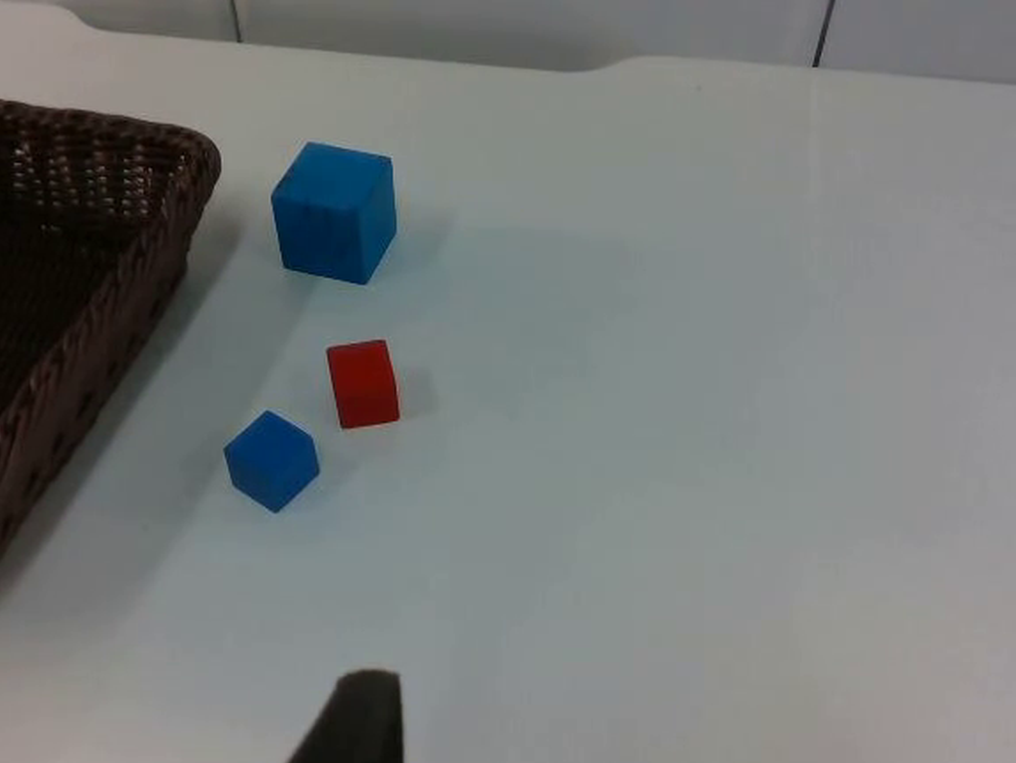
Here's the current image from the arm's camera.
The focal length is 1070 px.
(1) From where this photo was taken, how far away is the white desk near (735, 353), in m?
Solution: Roughly 0.55 meters from the viewpoint.
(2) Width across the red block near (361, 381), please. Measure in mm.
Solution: I'd say 29 millimeters.
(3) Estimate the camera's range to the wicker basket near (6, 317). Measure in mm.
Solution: Estimated at 576 millimeters.
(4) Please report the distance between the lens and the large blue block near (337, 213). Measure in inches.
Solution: The depth is 22 inches.
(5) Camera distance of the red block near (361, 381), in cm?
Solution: 51 centimeters, roughly.
